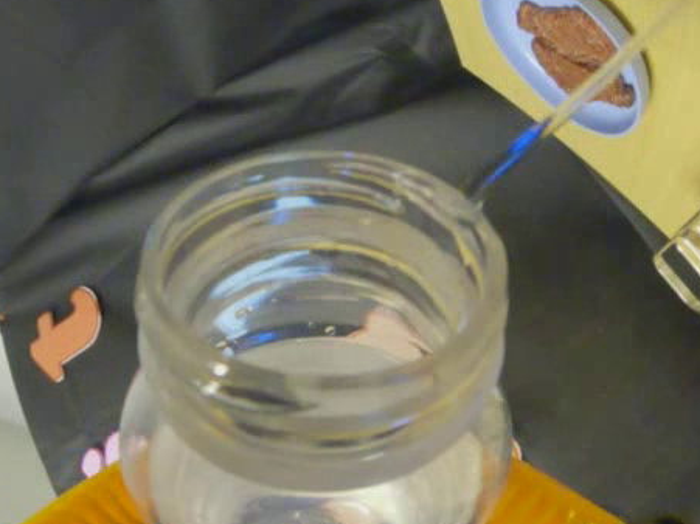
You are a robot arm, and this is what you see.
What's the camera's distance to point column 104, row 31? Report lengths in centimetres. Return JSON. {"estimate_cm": 89.9}
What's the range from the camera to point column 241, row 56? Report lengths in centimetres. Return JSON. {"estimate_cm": 102.1}
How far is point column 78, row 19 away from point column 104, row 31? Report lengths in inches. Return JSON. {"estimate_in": 2.8}
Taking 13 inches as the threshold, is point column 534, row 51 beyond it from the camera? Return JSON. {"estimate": true}
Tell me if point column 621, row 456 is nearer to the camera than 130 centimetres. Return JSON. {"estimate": true}
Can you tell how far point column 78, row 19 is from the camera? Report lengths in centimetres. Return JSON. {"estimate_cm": 85.3}
